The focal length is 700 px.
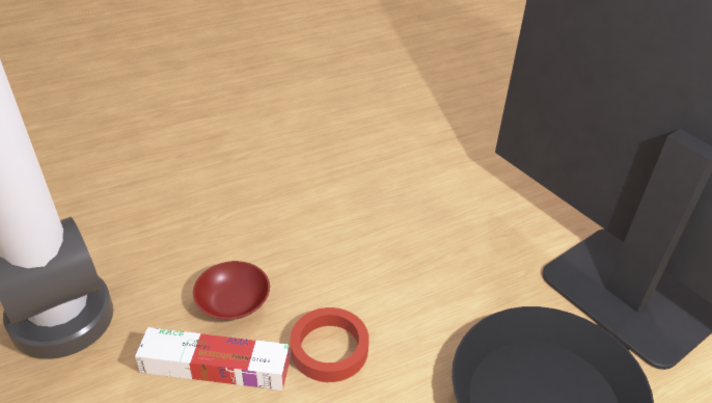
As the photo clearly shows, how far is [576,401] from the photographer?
33.88 inches

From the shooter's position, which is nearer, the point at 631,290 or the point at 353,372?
the point at 353,372

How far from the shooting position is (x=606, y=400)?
863 mm

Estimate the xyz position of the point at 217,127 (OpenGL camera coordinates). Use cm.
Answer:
(-25.0, 13.4, -126.9)

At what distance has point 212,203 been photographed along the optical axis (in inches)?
44.01

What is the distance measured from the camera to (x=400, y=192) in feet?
3.773

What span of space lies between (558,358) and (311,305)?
13.30 inches

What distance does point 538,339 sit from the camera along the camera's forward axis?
926mm

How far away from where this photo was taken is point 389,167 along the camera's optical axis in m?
1.197

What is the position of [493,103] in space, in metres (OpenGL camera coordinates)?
(0.266, 0.190, -1.353)

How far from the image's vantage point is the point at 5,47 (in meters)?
1.450

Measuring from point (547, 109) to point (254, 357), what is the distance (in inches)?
20.64

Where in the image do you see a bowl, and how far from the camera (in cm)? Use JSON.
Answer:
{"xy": [231, 290], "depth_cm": 97.9}

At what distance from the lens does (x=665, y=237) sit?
2.861ft

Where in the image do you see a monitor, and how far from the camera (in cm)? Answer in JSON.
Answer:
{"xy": [665, 156], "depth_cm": 82.6}

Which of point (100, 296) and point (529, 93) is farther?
point (529, 93)

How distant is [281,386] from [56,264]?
307mm

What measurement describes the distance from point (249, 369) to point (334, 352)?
0.395ft

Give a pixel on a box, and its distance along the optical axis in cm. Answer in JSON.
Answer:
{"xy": [214, 358], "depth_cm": 85.5}

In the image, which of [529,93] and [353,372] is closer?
[353,372]
